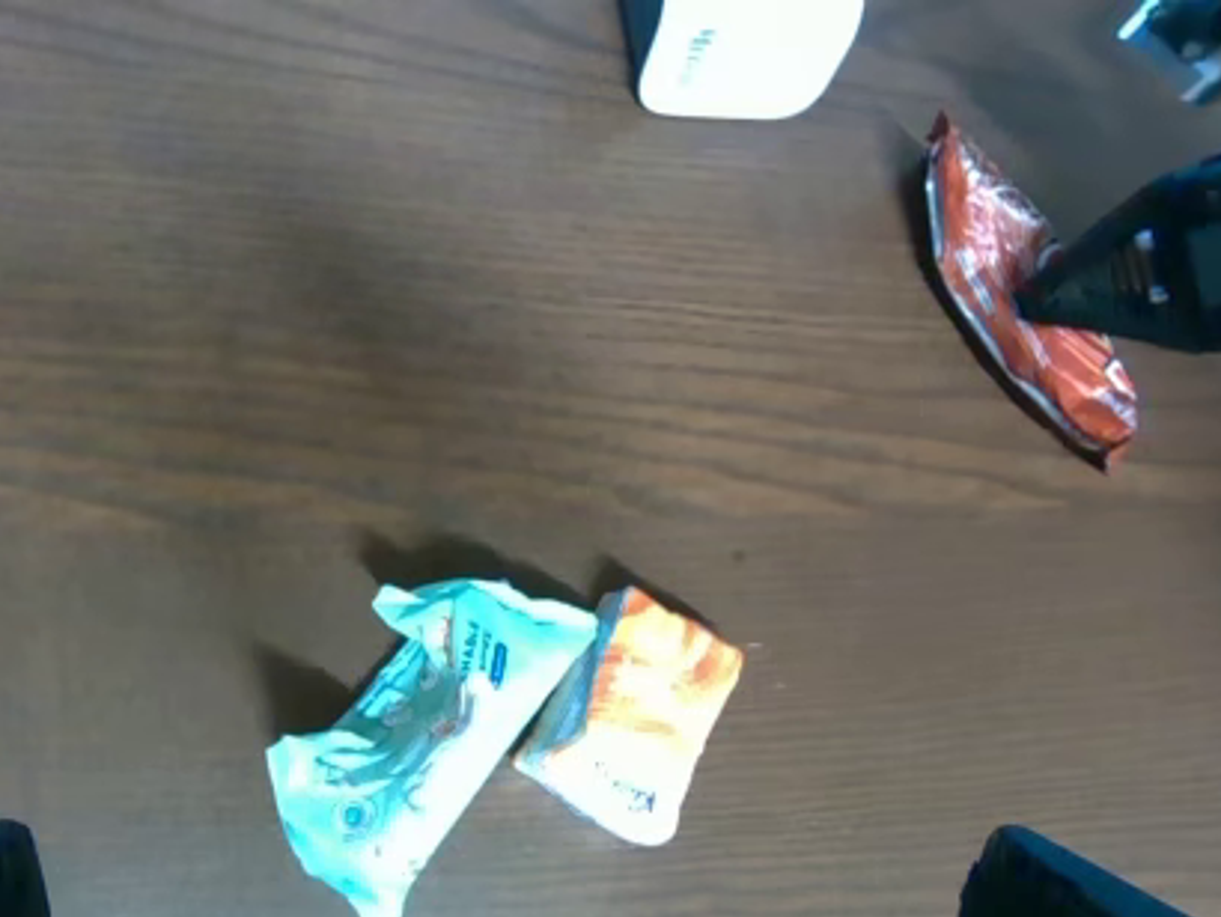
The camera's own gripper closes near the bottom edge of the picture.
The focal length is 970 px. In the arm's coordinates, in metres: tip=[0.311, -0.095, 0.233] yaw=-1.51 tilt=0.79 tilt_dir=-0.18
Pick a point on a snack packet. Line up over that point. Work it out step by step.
Snack packet: at (376, 778)
Where the gripper would land: (333, 849)
Error right in the image ~ 0.012 m
Error up in the image ~ 0.021 m
Image right, in the arm's axes = (cos(yaw), sin(yaw)) = (cos(-1.51), sin(-1.51)) = (0.061, -0.998)
Image up, in the arm's axes = (-sin(yaw), cos(yaw)) = (0.998, 0.061)
Move = error right * image right + error up * image up = 0.012 * (0.061, -0.998) + 0.021 * (0.998, 0.061) = (0.022, -0.011) m
Target = tip + move = (0.311, -0.095) + (0.022, -0.011) = (0.333, -0.106) m
Distance to move = sqrt(0.022**2 + (-0.011)**2) = 0.025 m
Lined up to begin with (within 0.02 m)? 0.025 >= 0.02, so no
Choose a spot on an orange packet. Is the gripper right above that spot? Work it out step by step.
Orange packet: at (990, 233)
Where the gripper would land: (333, 849)
Error right in the image ~ 0.270 m
Error up in the image ~ 0.260 m
Image right, in the arm's axes = (cos(yaw), sin(yaw)) = (cos(-1.51), sin(-1.51)) = (0.061, -0.998)
Image up, in the arm's axes = (-sin(yaw), cos(yaw)) = (0.998, 0.061)
Move = error right * image right + error up * image up = 0.270 * (0.061, -0.998) + 0.260 * (0.998, 0.061) = (0.276, -0.254) m
Target = tip + move = (0.311, -0.095) + (0.276, -0.254) = (0.587, -0.349) m
Distance to move = sqrt(0.276**2 + (-0.254)**2) = 0.375 m
Lined up (within 0.02 m)? 0.375 >= 0.02, so no
